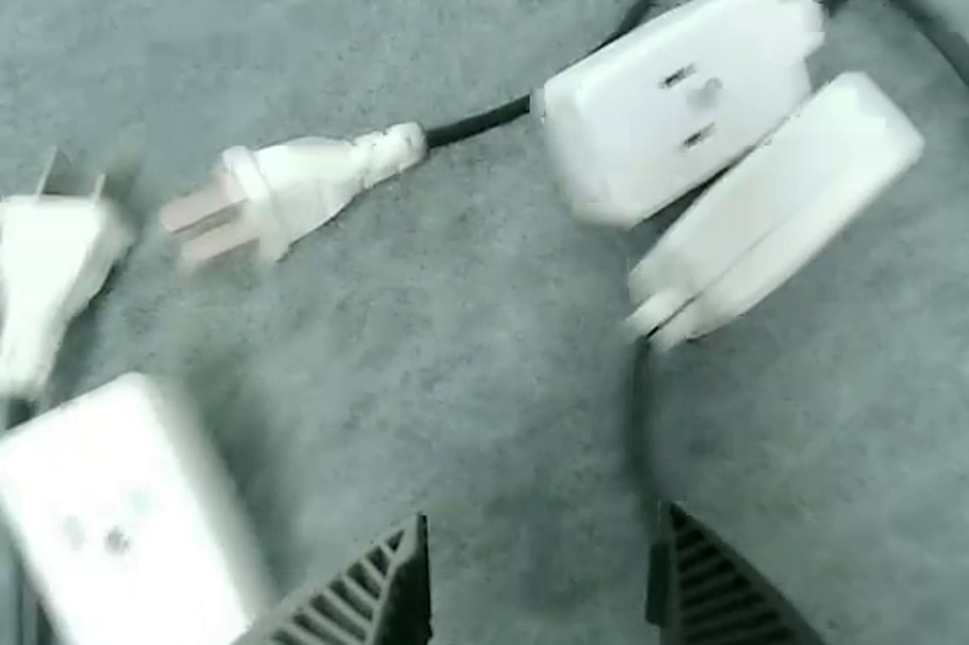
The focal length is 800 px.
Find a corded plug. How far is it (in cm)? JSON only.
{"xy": [294, 185], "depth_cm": 15.8}
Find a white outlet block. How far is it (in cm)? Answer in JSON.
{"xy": [676, 93], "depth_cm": 15.2}
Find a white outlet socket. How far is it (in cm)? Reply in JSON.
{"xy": [114, 526], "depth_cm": 13.7}
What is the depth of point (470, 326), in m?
0.169
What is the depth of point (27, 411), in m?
0.159
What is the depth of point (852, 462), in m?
0.160
